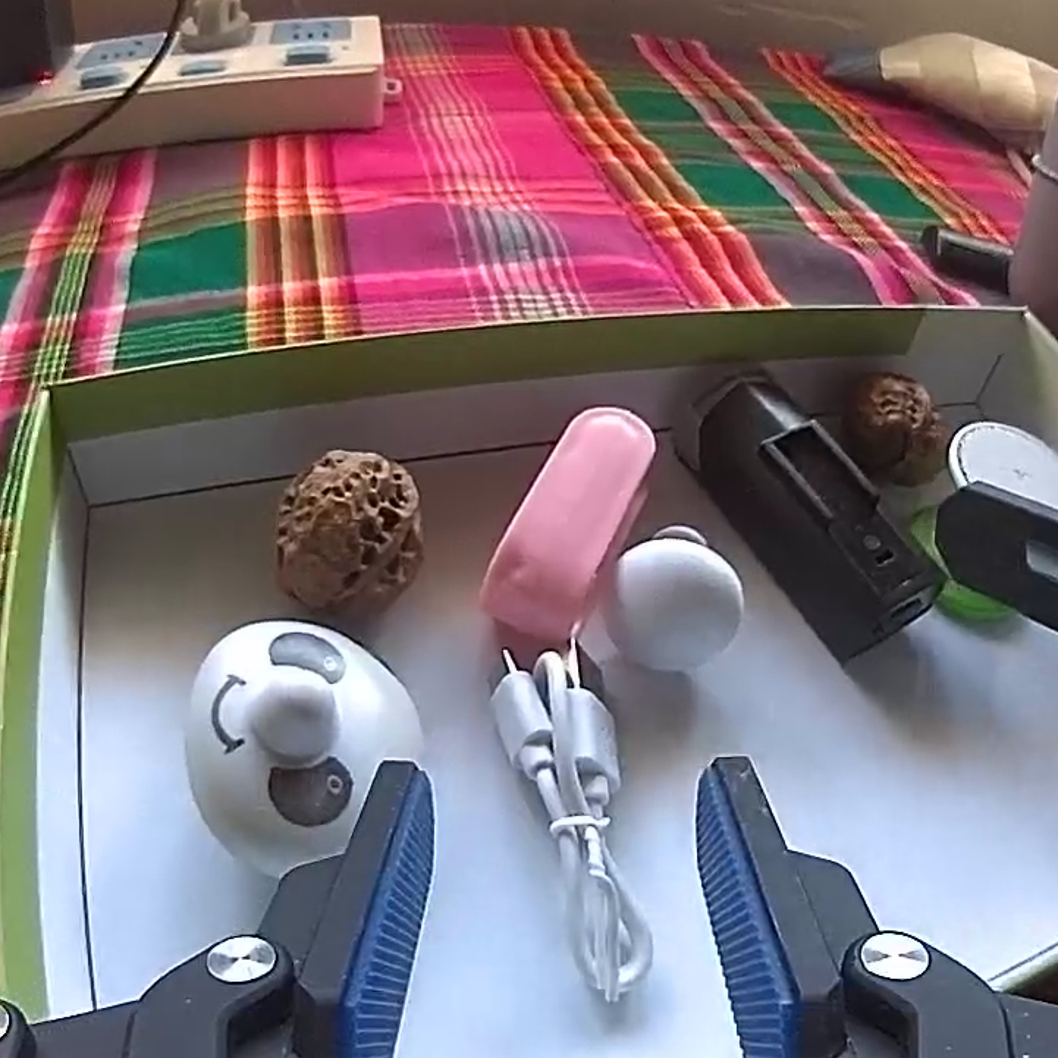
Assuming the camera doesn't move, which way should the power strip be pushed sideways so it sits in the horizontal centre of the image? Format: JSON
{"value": "right"}
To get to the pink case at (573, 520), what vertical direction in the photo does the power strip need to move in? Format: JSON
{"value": "down"}
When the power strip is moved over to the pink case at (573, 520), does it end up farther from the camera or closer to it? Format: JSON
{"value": "closer"}
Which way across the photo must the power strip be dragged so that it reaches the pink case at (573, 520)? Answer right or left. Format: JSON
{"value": "right"}
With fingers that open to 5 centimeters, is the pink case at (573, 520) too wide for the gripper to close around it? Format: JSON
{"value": false}
